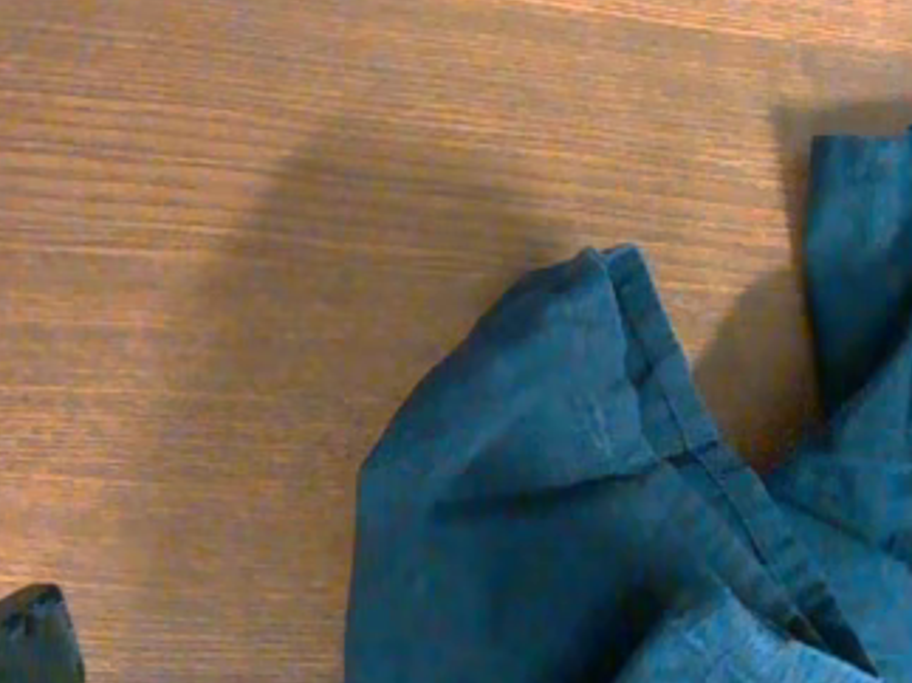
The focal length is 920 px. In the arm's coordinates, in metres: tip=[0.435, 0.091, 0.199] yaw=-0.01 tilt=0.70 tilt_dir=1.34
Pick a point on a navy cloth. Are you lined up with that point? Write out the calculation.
Navy cloth: pixel (653, 633)
Going straight down, the gripper lands at: (418, 559)
Error right in the picture ≈ 0.047 m
Error up in the picture ≈ -0.014 m
Picture right, in the arm's axes = (cos(yaw), sin(yaw)) = (cos(-0.01), sin(-0.01)) = (1.000, -0.010)
Picture up, in the arm's axes = (-sin(yaw), cos(yaw)) = (0.010, 1.000)
Move = error right × picture right + error up × picture up = 0.047 × (1.000, -0.010) + (-0.014) × (0.010, 1.000) = (0.047, -0.014) m
Target = tip + move = (0.435, 0.091) + (0.047, -0.014) = (0.482, 0.077) m
Distance to move = √(0.047² + (-0.014)²) = 0.049 m
Lined up (within 0.02 m)? 0.049 ≥ 0.02, so no
